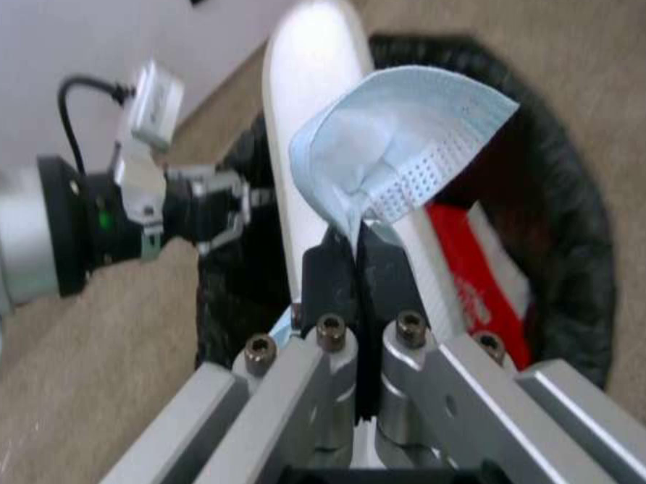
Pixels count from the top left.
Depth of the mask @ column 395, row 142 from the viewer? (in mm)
about 137 mm
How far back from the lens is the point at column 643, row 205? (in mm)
about 576 mm
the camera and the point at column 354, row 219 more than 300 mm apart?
no
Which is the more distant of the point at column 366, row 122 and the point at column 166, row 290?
the point at column 166, row 290
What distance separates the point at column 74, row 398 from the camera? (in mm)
about 668 mm
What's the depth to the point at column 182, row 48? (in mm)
about 755 mm
